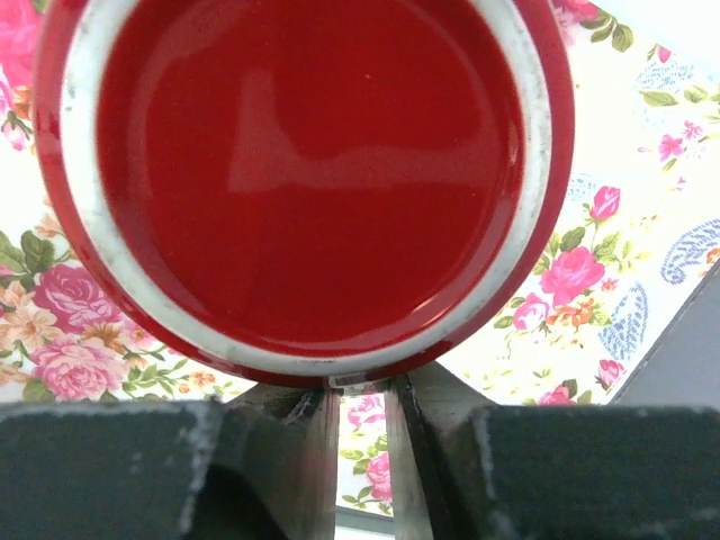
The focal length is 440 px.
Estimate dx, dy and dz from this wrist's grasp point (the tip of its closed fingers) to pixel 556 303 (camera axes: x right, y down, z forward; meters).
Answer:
(0.079, -0.004, 0.029)

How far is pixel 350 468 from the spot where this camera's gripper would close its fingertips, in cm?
9.7

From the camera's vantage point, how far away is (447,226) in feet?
0.27

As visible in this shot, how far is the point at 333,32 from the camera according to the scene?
0.07m

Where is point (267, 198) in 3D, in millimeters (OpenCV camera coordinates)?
(-17, -13, 78)

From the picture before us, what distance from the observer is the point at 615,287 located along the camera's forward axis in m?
0.18

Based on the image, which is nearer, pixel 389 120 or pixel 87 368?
pixel 389 120

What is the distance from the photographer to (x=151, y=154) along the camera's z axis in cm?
7.5

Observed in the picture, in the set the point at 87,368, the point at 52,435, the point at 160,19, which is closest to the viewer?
the point at 52,435

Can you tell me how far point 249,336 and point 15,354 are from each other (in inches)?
5.63

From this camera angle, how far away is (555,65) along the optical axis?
7.2 centimetres

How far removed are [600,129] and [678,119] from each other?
28mm

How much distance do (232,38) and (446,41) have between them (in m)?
0.04

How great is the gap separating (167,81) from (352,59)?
3.1 cm

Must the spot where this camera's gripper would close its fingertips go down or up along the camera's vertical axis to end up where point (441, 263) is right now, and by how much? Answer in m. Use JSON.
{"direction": "up", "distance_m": 0.019}

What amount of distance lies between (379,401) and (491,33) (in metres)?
0.16

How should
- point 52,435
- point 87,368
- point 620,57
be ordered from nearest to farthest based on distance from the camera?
1. point 52,435
2. point 620,57
3. point 87,368

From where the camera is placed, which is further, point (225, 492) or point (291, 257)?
point (291, 257)

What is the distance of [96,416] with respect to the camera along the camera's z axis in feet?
0.11

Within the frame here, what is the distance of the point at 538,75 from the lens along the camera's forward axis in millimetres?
72

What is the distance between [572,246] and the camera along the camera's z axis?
0.17m

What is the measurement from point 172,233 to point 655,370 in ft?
0.93

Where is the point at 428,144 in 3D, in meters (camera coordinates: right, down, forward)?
(0.011, -0.022, 0.077)

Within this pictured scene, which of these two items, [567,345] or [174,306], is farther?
[567,345]

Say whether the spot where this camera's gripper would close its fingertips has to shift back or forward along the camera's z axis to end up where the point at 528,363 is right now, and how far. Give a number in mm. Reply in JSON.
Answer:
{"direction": "forward", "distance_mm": 42}

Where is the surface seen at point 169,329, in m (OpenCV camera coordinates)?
(-0.036, 0.010, 0.081)

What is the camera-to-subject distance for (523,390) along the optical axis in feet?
0.65
